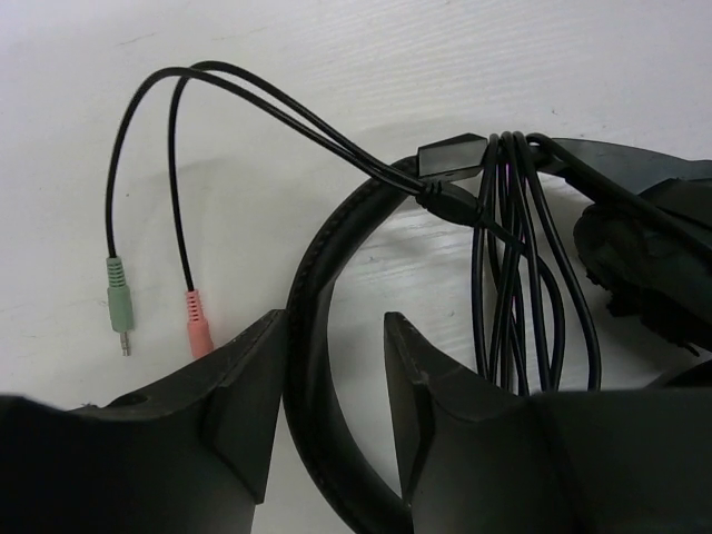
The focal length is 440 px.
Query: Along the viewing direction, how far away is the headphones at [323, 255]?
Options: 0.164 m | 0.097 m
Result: 0.164 m
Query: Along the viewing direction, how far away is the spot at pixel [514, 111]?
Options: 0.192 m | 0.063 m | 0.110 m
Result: 0.192 m
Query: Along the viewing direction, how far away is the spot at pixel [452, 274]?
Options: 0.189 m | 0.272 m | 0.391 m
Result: 0.189 m
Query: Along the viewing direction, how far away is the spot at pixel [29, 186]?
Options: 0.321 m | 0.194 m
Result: 0.194 m
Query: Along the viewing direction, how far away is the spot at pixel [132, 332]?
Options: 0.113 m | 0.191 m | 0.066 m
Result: 0.191 m
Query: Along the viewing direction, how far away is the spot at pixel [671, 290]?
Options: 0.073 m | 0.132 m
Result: 0.132 m
